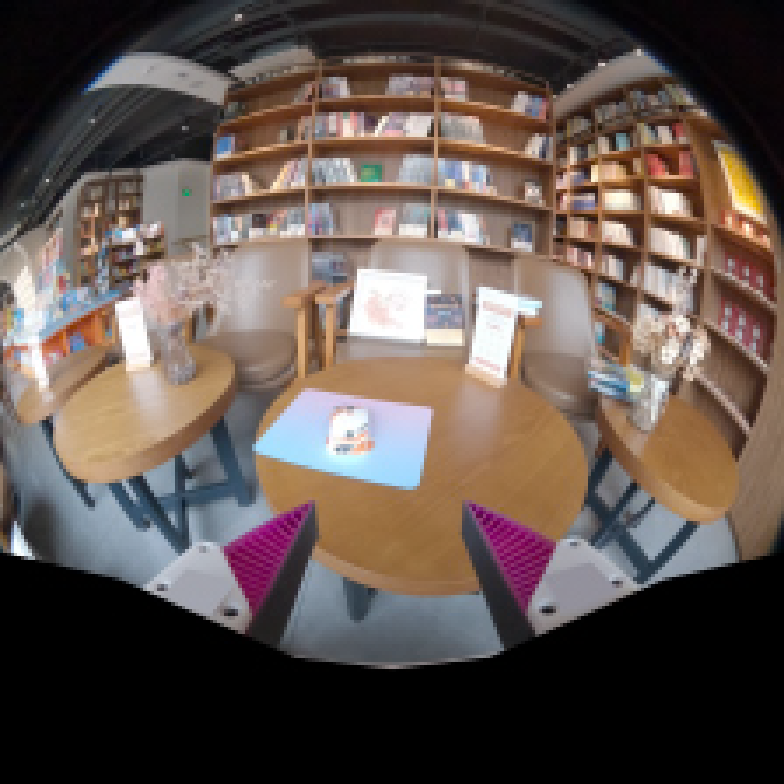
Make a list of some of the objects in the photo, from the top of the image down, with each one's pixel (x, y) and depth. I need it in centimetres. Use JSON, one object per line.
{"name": "dark book", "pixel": [519, 232], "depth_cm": 187.0}
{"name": "brown leather chair", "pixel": [446, 267], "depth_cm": 121.0}
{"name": "white framed picture", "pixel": [386, 306], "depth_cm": 118.7}
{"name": "dark book", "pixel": [442, 313], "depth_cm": 117.7}
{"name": "white sign stand", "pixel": [495, 313], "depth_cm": 63.9}
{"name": "brown leather chair", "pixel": [267, 327], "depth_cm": 126.1}
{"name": "brown leather chair", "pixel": [558, 351], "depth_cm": 120.8}
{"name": "glass vase", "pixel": [176, 358], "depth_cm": 57.2}
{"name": "blue pink mouse pad", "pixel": [404, 432], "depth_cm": 51.2}
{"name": "round wooden side table", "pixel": [509, 449], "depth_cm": 48.6}

